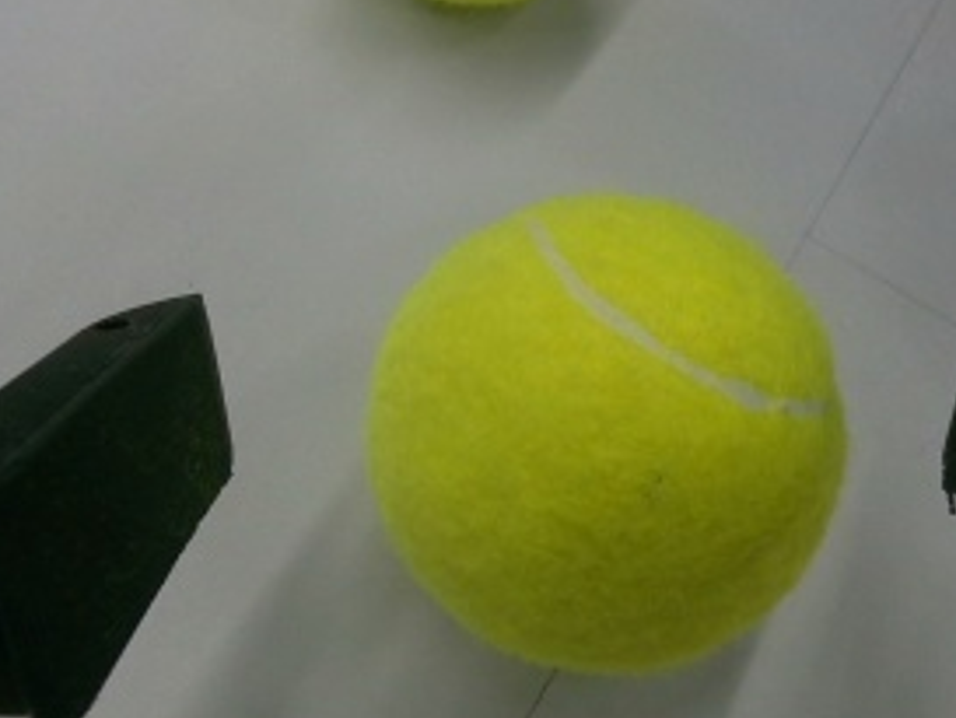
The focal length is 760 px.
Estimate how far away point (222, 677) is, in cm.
12.0
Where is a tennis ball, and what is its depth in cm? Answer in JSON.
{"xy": [607, 446], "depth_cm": 7.8}
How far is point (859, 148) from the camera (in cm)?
18.9
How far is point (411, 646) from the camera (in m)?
0.126
